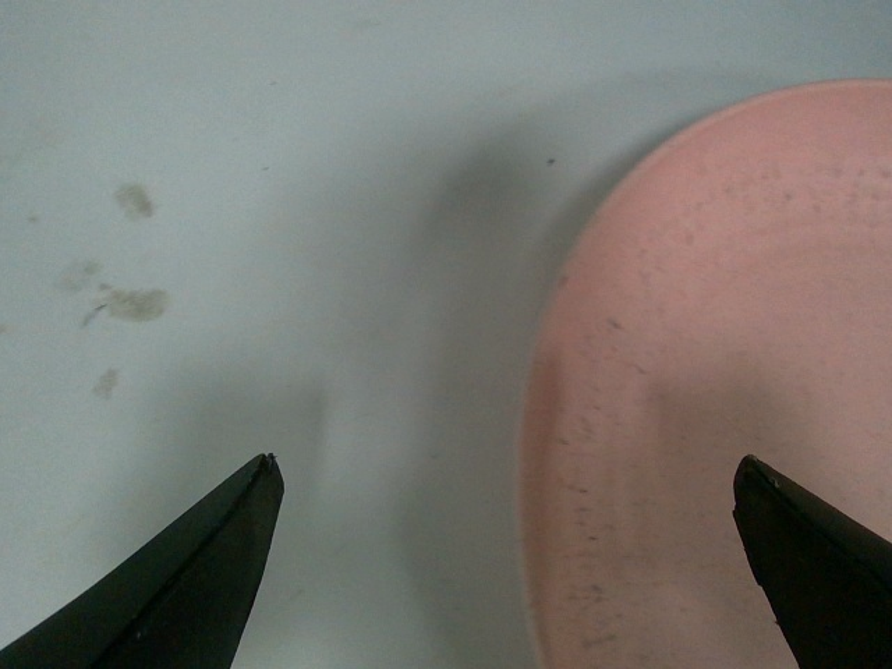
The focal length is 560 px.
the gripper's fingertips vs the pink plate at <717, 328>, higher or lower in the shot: lower
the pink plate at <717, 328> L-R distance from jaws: 6.5 cm to the right
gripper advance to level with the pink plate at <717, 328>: 5.4 cm
